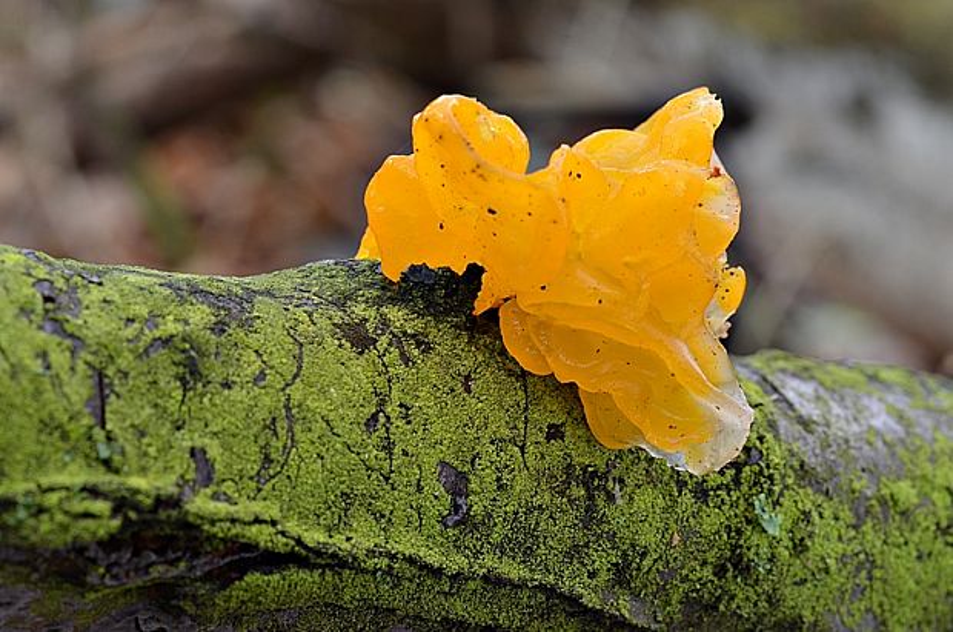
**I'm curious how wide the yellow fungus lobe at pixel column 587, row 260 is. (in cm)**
4.0 centimetres

